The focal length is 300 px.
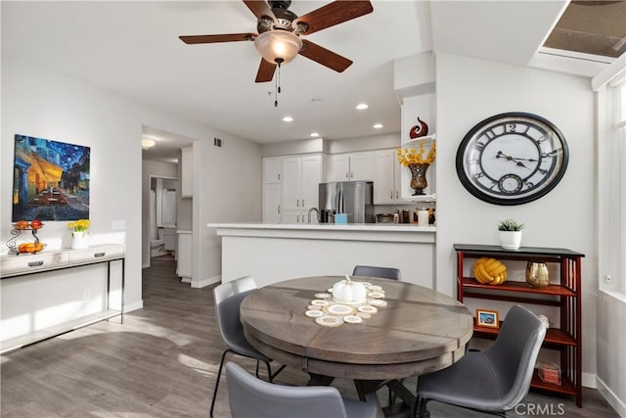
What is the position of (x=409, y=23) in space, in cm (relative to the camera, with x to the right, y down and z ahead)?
(73, -140, 227)

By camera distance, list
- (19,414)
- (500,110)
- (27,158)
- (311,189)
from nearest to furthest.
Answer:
(19,414) → (500,110) → (27,158) → (311,189)

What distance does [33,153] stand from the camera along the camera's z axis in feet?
9.52

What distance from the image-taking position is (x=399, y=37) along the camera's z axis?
246 cm

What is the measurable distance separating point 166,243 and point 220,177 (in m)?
4.11

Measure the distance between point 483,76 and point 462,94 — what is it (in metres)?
0.20

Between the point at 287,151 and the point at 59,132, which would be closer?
the point at 59,132

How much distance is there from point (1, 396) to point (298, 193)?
15.9 feet

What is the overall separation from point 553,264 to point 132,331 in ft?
12.6

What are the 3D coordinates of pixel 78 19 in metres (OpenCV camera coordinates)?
(-1.75, -1.42, 2.25)

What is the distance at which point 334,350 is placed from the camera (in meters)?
1.09

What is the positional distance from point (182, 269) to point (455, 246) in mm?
4718

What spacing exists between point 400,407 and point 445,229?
4.45 feet

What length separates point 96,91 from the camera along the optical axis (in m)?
3.47

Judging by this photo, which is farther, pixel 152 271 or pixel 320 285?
pixel 152 271

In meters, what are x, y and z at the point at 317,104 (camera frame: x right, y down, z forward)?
(0.06, -1.42, 4.09)

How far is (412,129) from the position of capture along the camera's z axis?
9.59ft

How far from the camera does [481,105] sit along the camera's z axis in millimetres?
2400

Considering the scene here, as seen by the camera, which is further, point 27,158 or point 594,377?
point 27,158

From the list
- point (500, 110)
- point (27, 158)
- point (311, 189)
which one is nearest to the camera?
point (500, 110)

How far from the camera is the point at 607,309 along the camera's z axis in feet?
6.53

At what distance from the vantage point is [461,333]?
1.24 metres

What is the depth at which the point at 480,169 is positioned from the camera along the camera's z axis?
2365mm
